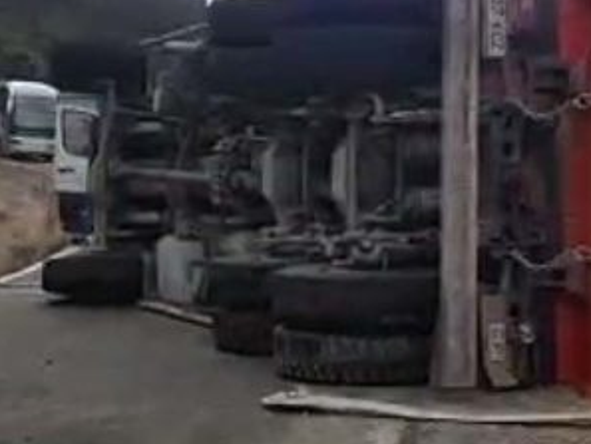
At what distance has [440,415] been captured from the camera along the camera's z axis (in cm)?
780

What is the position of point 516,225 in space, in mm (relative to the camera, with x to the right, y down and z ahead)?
(1079, 19, 8686)

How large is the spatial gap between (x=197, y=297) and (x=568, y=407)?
4455mm

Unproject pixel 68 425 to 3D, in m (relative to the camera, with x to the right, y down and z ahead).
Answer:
(-0.98, 0.88, 7.76)

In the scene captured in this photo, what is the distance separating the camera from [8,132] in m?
49.2

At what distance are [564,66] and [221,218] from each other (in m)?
4.19

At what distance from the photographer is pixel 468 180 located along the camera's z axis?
839 centimetres

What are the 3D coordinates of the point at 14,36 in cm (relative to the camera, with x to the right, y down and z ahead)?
(-1157, -764, 7425)

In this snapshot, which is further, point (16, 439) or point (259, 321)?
point (259, 321)

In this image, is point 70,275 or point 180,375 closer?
point 180,375

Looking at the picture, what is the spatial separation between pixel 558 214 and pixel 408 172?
933 millimetres

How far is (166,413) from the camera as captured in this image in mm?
8079

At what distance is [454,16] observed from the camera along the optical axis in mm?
8474

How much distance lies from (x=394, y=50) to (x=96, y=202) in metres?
6.14

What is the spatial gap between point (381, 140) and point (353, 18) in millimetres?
663

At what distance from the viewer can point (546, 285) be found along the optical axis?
28.1 feet

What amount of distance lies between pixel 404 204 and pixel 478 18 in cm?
106

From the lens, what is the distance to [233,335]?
10396mm

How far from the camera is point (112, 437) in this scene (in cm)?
742

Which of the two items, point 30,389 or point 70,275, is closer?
point 30,389

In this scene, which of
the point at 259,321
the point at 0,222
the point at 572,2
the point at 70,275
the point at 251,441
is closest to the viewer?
the point at 251,441

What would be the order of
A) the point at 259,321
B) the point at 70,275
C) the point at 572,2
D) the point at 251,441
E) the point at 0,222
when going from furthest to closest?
1. the point at 0,222
2. the point at 70,275
3. the point at 259,321
4. the point at 572,2
5. the point at 251,441

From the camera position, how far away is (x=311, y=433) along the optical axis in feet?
24.5
